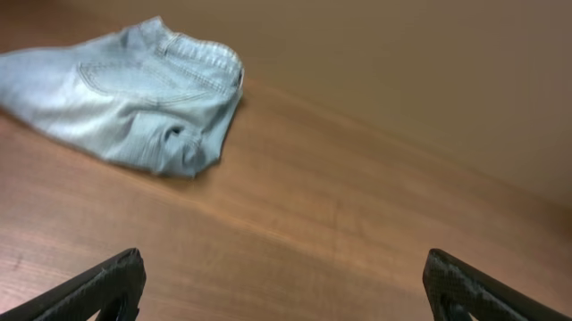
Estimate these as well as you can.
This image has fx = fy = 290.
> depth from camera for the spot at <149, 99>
13.0 inches
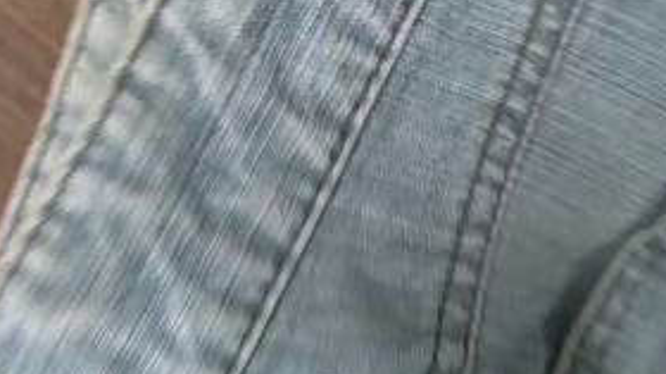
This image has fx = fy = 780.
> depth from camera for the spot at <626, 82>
5.8 inches
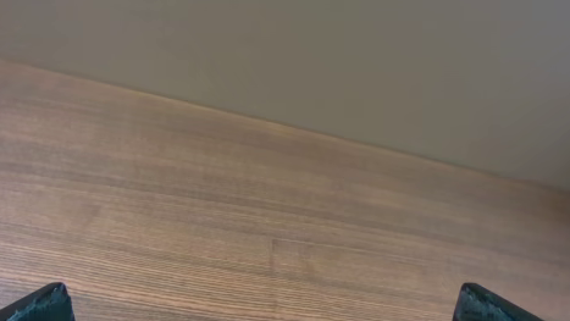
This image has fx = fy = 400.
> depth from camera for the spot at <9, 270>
10.5 inches
